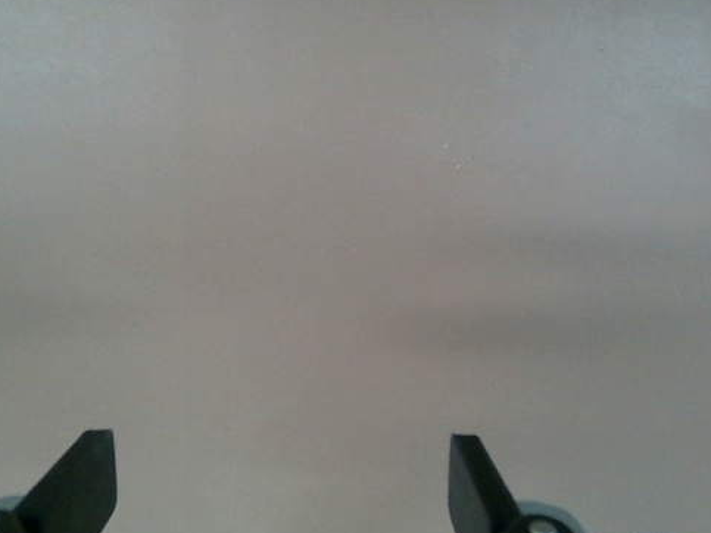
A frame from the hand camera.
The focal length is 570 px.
dist the spot at pixel (x=542, y=411) to the spot at pixel (x=61, y=337)? Measure in cm. Just the number. -> 49.6
From where this photo was taken, how far away is the spot at pixel (x=621, y=112)? Measure in cm. Just the number. -> 53.4
From this vantage point, how far off is the spot at pixel (x=542, y=411)? Measure in cm. Just the number. -> 60.3
Estimate how far the spot at pixel (x=415, y=131) lies from the spot at pixel (x=167, y=476) in the physical scene. Measure in cm. Just the number. -> 43.9
